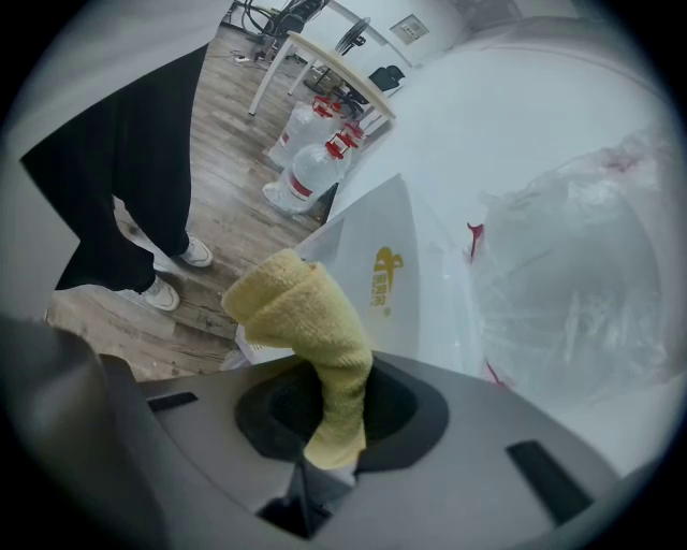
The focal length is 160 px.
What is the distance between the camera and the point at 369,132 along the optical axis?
1.036 metres

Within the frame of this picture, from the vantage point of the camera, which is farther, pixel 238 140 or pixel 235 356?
pixel 238 140

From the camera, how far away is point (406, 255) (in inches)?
4.92

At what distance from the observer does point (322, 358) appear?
7.7cm

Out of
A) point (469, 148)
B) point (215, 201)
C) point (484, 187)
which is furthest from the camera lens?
point (215, 201)

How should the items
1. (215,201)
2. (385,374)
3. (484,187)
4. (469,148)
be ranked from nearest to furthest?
(385,374) < (484,187) < (469,148) < (215,201)

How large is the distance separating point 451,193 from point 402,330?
522 mm

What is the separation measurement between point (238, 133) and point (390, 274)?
56.81 inches

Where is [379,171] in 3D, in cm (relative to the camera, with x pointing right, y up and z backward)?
(19.6, 56.7, -83.8)

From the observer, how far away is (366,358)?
0.081 meters

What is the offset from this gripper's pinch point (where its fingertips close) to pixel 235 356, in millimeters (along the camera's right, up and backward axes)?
(-464, -315, -468)

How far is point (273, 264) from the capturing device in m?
0.073

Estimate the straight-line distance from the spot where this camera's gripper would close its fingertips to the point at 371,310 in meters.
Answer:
0.041

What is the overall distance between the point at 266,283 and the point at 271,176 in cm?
117.5

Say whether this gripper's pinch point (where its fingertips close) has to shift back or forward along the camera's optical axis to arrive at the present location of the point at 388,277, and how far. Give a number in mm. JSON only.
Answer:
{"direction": "forward", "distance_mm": 23}

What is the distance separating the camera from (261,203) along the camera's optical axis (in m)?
0.870

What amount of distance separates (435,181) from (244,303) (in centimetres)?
66.0

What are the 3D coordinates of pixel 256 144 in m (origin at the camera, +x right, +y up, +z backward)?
(-0.642, 0.908, -0.911)

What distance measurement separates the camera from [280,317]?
72 millimetres

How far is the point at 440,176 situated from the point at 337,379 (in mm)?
666

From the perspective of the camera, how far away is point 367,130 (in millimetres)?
1017

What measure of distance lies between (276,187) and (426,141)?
0.883 metres

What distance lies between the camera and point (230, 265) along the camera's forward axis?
696 millimetres

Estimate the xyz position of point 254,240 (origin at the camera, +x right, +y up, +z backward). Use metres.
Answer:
(-0.488, 0.164, -0.808)

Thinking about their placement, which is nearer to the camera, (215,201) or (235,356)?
(235,356)

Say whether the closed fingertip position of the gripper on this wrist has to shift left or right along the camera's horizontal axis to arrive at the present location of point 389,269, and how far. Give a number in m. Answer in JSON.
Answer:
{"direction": "right", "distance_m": 0.043}
